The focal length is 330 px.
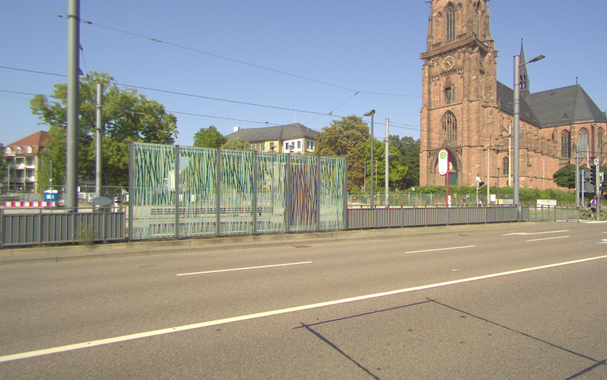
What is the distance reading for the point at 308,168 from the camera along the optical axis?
12.1 meters

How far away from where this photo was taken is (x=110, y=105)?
171ft

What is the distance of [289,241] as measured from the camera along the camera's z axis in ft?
35.8

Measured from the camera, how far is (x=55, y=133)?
161 ft

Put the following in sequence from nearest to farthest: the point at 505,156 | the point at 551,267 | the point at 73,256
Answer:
the point at 551,267 < the point at 73,256 < the point at 505,156

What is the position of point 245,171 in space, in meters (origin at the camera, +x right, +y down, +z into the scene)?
(-1.85, -0.58, 10.79)

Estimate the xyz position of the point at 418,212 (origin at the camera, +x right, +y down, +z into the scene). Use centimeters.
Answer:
(506, 97, 1458)

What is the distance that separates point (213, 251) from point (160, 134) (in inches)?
2212

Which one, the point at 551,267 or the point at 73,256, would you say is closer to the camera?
the point at 551,267

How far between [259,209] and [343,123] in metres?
64.1

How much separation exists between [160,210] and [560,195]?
241 ft

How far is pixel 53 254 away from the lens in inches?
316

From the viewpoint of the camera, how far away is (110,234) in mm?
9078

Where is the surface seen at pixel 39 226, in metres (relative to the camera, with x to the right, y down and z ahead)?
(-6.55, 0.88, 8.41)

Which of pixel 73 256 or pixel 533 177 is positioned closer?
pixel 73 256

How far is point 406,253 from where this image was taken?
8.58m

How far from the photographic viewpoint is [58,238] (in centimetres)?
855

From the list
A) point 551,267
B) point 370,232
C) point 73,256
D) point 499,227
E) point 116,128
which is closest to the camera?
point 551,267

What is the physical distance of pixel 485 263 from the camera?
23.7 ft

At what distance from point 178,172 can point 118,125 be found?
179ft

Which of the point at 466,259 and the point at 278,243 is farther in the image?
the point at 278,243

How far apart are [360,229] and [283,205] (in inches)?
130

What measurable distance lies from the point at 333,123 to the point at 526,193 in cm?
3815
